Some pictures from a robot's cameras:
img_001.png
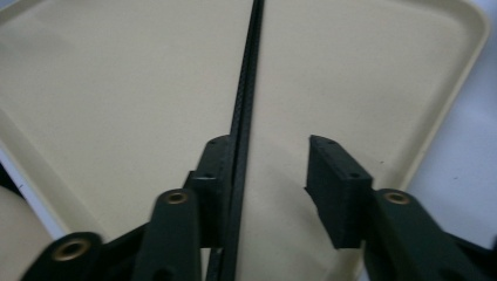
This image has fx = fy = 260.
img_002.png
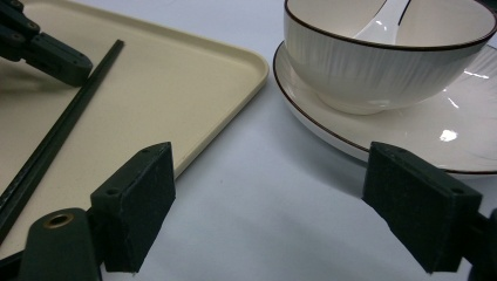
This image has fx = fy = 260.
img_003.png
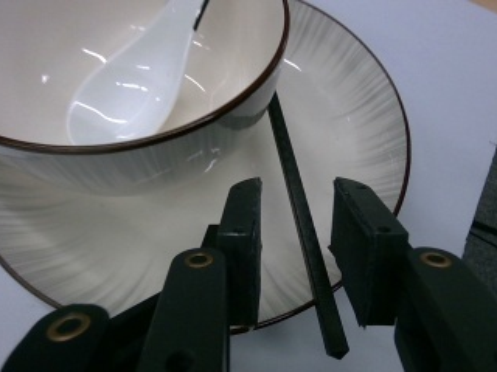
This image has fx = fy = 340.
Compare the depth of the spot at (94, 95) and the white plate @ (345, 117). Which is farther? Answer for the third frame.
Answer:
The white plate @ (345, 117).
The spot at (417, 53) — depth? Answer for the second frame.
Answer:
11.4 centimetres.
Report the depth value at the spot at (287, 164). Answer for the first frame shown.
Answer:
13.7 centimetres.
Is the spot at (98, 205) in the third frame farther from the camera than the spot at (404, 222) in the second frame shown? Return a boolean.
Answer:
True
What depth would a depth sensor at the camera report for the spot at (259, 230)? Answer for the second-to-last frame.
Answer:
12.7 centimetres.
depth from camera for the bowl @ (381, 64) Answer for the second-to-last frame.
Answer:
12.2 centimetres.
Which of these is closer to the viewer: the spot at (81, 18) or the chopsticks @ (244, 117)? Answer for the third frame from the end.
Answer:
The chopsticks @ (244, 117).
